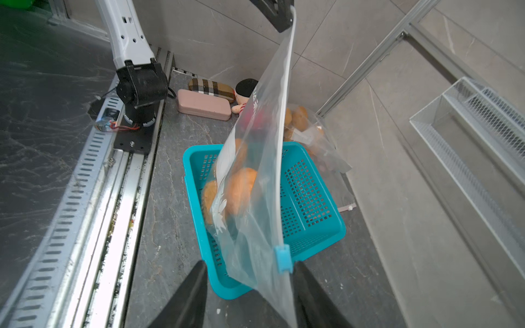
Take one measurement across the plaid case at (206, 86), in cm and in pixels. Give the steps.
True size ≈ 15.3 cm
Opposite edges: (189, 81), (235, 96)
Size in pixels = √((235 - 189)² + (96 - 81)²) = 48 px
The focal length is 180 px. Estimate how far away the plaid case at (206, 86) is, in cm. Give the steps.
Depth = focal length · true size / size in pixels = 180 · 15.3 / 48 = 57.4 cm
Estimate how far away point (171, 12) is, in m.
0.56
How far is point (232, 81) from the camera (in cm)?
76.8
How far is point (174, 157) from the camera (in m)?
0.46
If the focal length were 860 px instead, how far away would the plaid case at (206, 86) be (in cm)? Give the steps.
Depth = focal length · true size / size in pixels = 860 · 15.3 / 48 = 274.1 cm
